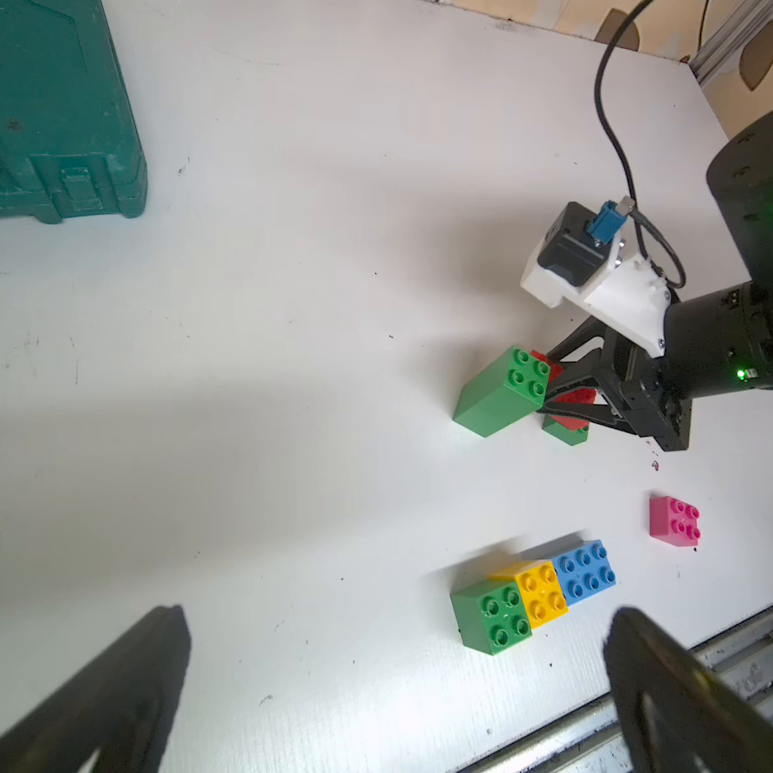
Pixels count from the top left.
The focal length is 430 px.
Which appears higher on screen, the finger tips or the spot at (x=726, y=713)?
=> The finger tips are higher in the photo.
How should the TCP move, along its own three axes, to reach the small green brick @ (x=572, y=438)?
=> The gripper should go 14.9 cm right, 11.5 cm down and 24.6 cm forward.
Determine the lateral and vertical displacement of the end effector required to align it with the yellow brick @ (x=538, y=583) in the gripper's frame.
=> Aligning the claw with the yellow brick @ (x=538, y=583) in gripper coordinates takes 9.1 cm right and 14.4 cm down.
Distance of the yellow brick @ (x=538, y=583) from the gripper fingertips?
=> I'd put it at 21.5 cm.
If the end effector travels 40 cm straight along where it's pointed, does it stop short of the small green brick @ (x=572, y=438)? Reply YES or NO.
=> NO.
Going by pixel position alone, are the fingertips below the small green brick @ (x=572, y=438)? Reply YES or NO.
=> YES.
